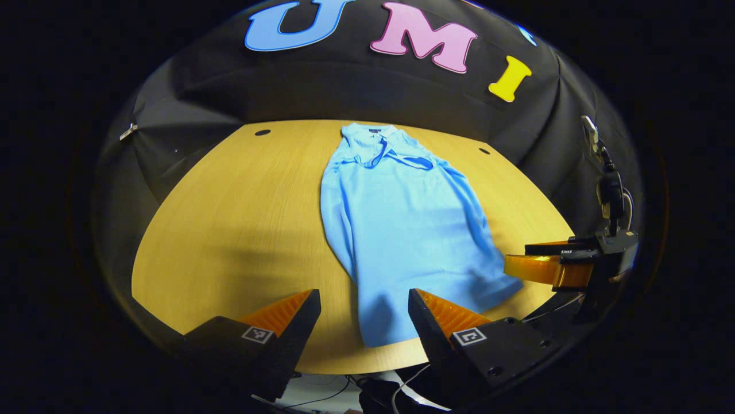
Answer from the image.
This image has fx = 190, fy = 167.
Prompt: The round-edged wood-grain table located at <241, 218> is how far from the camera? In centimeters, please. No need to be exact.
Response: 22

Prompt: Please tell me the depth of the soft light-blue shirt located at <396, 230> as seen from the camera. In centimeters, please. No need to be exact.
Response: 24

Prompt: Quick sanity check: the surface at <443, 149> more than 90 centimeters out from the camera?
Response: No.

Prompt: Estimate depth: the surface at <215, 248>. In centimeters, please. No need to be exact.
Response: 18

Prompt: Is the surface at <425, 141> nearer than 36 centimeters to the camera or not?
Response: No.

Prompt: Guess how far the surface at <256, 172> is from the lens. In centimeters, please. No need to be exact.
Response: 31

